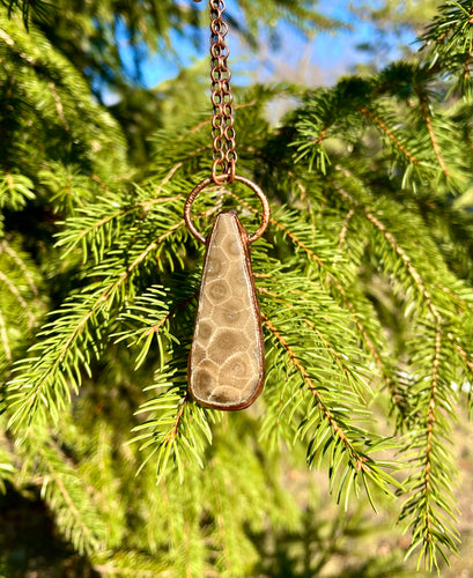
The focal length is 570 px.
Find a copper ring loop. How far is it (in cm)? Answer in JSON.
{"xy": [239, 180], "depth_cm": 13.2}
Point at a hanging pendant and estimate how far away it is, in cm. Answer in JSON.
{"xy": [227, 315], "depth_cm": 12.4}
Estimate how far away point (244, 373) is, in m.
0.124
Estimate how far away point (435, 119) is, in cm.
16.5
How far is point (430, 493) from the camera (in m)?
0.129
